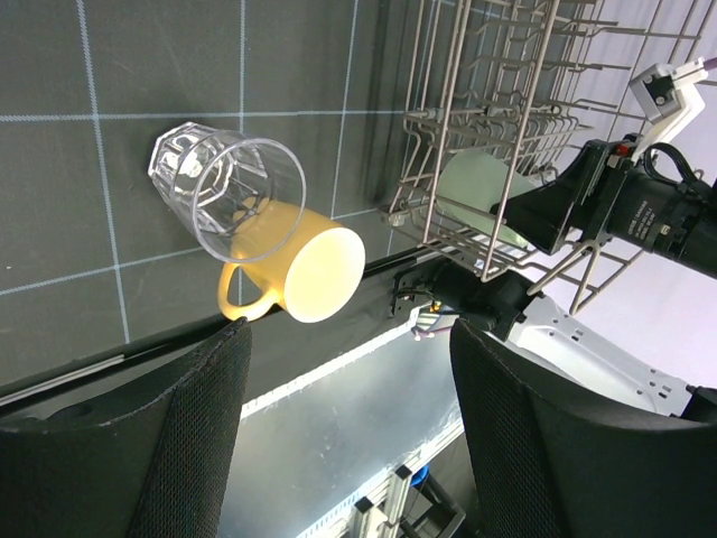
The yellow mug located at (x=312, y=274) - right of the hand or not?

No

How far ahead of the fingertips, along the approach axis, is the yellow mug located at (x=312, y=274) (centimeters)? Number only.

12.7

